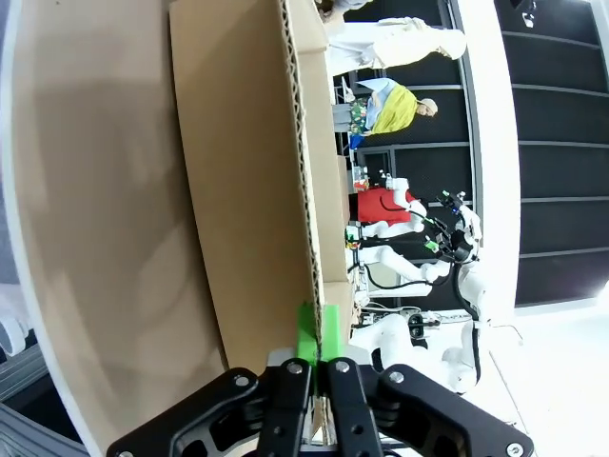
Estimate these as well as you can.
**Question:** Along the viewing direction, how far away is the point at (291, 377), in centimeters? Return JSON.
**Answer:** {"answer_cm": 10}

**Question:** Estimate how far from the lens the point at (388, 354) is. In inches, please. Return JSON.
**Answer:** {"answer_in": 45}

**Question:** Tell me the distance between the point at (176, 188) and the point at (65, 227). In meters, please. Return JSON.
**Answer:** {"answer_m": 0.10}

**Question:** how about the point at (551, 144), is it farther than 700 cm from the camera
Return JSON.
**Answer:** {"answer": false}

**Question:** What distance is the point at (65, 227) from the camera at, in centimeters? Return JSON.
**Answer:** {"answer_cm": 14}

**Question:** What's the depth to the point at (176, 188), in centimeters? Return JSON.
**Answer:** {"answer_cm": 24}

